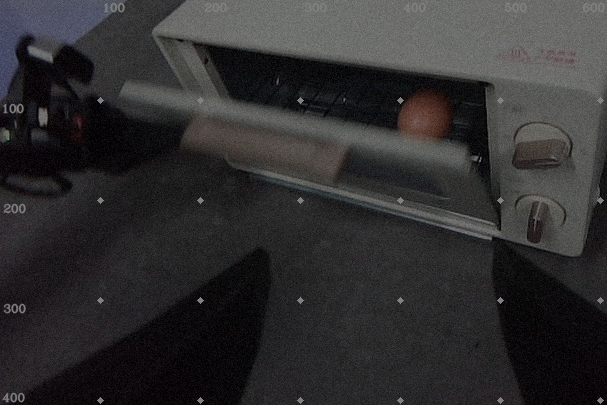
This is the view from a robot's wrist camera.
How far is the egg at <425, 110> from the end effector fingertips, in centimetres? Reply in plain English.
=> The gap is 34.1 cm.
